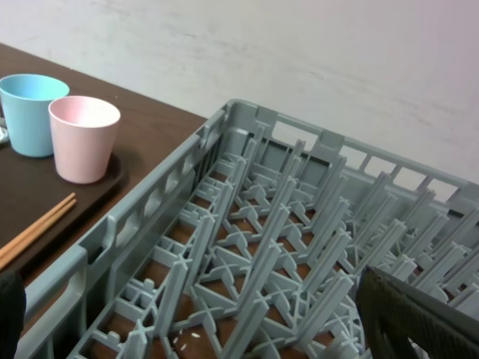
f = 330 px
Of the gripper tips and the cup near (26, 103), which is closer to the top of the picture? the cup near (26, 103)
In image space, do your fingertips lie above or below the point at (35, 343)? above
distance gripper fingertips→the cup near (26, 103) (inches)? 12.7
